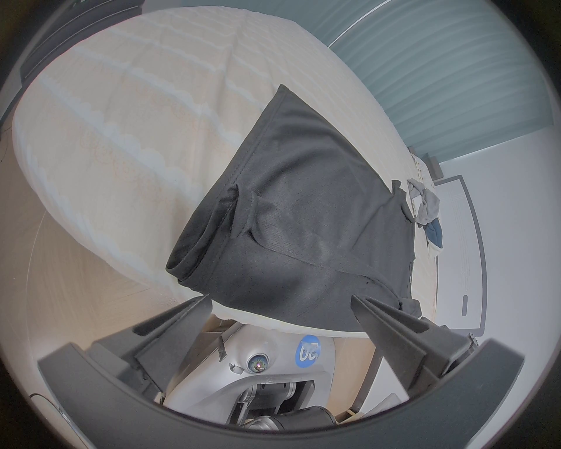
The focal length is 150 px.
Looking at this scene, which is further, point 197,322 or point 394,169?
point 394,169

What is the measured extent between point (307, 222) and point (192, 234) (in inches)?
4.42

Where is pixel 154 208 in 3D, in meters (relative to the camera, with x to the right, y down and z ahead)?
(-0.095, -0.012, 0.095)

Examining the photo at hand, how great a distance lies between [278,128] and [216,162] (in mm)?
95

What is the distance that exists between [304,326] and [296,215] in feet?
0.388

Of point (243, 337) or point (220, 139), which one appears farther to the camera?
point (243, 337)

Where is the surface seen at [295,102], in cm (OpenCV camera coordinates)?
(2.6, -19.4, 20.0)

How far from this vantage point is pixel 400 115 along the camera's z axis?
3.353 ft

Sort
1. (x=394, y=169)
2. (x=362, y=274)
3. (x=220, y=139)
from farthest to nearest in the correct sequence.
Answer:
1. (x=394, y=169)
2. (x=362, y=274)
3. (x=220, y=139)

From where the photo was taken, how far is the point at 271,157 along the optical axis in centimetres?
15.5

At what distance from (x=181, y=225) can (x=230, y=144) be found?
9.1 cm

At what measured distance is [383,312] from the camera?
6.1 centimetres

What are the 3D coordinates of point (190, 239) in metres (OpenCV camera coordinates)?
(-0.064, 0.011, 0.099)

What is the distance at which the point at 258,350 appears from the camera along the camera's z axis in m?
0.263

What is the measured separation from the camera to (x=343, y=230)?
0.197m

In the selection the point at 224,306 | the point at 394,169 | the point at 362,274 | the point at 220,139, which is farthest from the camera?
the point at 394,169

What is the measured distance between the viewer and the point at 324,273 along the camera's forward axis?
6.31 inches

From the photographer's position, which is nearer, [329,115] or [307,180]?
[307,180]

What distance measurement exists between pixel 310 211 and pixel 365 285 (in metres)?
0.149

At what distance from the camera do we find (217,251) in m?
0.107

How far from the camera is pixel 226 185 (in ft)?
0.410

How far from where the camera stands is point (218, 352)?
0.253 m

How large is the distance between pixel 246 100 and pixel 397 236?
432 mm
